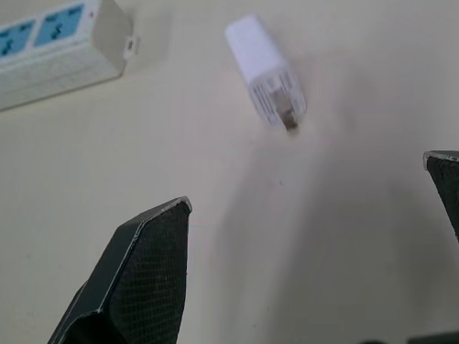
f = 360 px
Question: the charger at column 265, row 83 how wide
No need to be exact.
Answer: The real width of the charger at column 265, row 83 is roughly 2 cm.

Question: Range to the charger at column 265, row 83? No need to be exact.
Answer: The range from the camera to the charger at column 265, row 83 is 16 cm.

